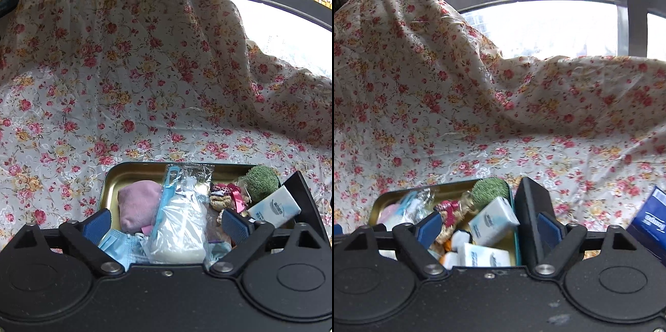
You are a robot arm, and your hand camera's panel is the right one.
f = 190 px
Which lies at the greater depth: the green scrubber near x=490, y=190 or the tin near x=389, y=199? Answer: The tin is the farther one.
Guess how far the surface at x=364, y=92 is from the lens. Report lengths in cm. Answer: I'd estimate 40.1 centimeters.
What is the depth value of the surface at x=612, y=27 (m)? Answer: Looks like 0.459 meters.
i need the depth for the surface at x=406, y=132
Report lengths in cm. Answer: The depth is 45.1 centimeters.
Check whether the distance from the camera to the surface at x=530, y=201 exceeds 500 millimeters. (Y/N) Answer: N
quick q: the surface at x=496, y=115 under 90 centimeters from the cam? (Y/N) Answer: Y
